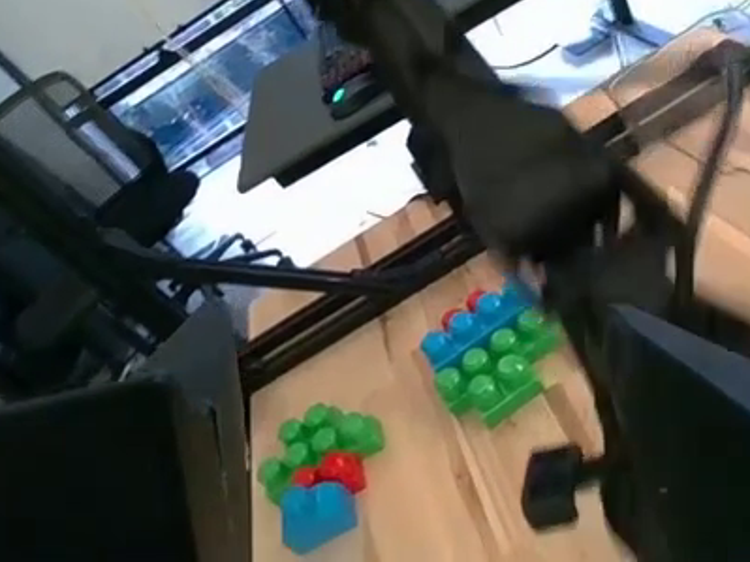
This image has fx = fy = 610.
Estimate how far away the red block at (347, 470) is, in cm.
55.9
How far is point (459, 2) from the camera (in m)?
0.989
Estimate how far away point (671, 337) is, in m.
0.089
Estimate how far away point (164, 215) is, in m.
2.346
